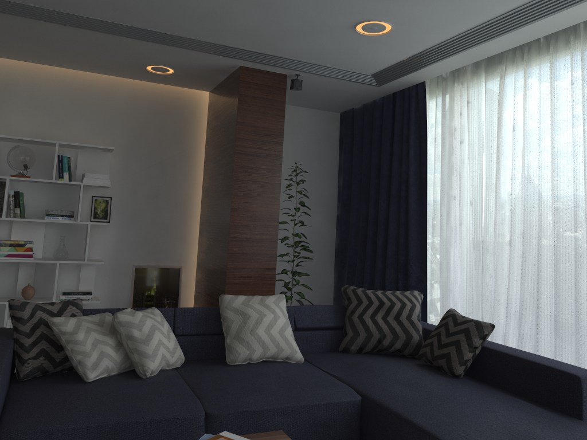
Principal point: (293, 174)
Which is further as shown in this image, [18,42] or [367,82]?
[367,82]

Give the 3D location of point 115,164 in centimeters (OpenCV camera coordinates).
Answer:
(-179, -11, 509)

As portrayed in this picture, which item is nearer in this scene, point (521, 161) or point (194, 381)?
point (194, 381)

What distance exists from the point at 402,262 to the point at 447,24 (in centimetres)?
228

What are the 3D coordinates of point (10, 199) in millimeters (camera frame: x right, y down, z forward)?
(-2511, 215, 4485)

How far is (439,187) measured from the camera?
4.52 meters

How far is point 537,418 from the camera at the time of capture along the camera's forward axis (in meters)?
2.38

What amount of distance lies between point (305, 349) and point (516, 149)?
6.94 ft

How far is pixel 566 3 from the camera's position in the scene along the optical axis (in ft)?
9.85

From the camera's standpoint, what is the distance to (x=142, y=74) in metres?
4.92

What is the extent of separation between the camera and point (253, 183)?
4.45 metres

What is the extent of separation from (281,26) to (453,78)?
1780 millimetres

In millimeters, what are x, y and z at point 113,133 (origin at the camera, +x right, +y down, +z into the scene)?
(-1812, -420, 5106)

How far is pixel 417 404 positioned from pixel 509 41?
2.55 meters

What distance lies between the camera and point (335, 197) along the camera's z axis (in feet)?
19.6

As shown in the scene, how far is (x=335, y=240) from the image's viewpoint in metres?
5.93

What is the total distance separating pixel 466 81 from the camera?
4230 mm

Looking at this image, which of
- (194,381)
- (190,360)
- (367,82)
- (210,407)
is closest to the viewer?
(210,407)

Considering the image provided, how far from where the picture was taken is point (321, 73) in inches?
180

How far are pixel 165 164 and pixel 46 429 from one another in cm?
350

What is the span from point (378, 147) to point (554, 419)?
327 centimetres

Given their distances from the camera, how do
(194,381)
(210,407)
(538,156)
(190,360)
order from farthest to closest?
(538,156)
(190,360)
(194,381)
(210,407)

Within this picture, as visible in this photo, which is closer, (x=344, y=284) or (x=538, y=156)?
(x=538, y=156)
